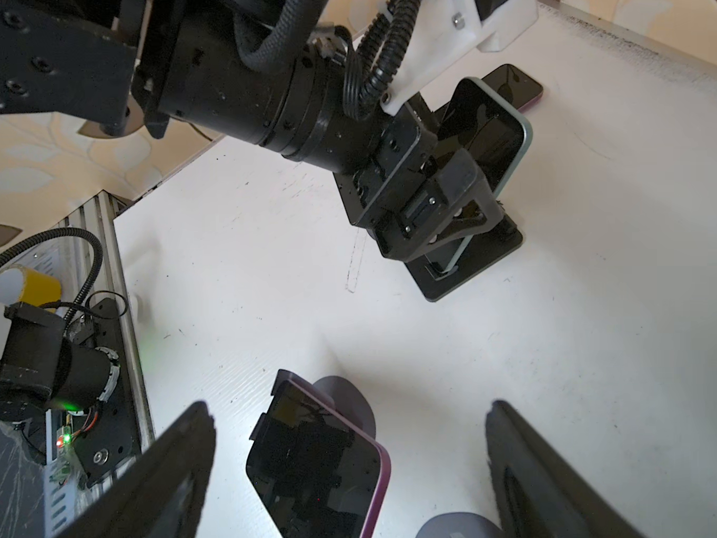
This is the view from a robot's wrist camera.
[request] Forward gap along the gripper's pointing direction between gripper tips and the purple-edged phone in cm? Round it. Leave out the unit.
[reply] 7
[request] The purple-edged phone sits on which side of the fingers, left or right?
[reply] left
